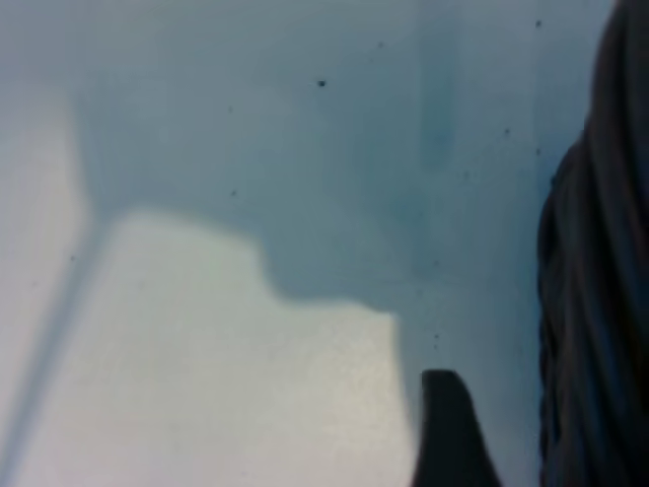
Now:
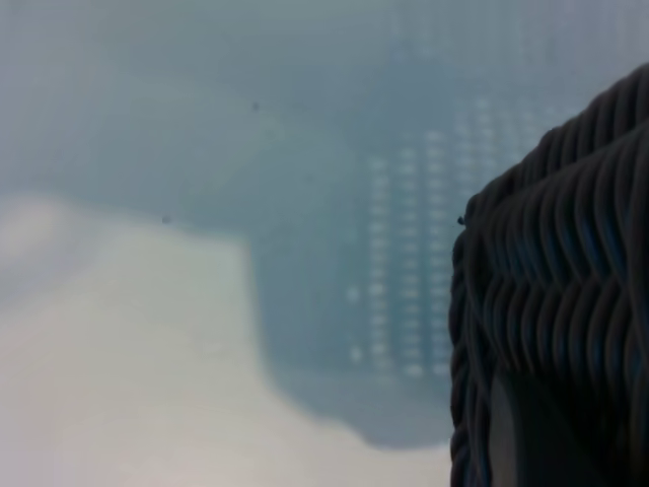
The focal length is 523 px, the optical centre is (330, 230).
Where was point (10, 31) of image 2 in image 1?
out of view
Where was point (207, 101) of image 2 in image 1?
out of view
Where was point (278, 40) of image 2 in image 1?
out of view
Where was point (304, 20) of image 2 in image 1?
out of view
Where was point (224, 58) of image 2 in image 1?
out of view
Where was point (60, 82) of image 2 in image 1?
out of view
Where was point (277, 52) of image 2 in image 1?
out of view
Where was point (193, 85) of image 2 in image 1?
out of view
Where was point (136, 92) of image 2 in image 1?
out of view
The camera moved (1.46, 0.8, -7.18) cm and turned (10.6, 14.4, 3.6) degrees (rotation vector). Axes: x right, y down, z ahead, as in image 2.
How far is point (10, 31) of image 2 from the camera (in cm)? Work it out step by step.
Same point in image 1: out of view, so can't triangulate
Depth by eye ≈ 16.7 cm
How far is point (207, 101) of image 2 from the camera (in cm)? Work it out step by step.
Same point in image 1: out of view, so can't triangulate
Depth by eye ≈ 18.5 cm
